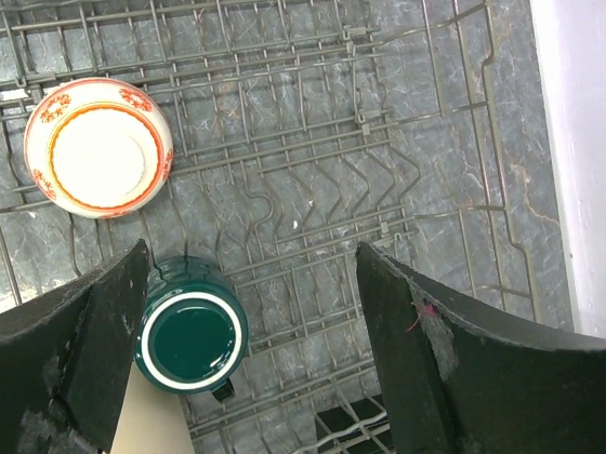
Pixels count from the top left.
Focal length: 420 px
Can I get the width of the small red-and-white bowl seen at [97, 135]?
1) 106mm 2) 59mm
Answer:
1
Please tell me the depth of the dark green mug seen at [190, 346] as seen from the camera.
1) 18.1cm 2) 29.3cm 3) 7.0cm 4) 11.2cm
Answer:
2
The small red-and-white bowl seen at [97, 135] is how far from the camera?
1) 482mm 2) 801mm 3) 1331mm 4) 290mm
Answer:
4
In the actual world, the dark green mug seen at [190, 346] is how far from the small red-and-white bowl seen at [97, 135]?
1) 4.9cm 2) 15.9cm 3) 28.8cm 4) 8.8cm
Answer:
2
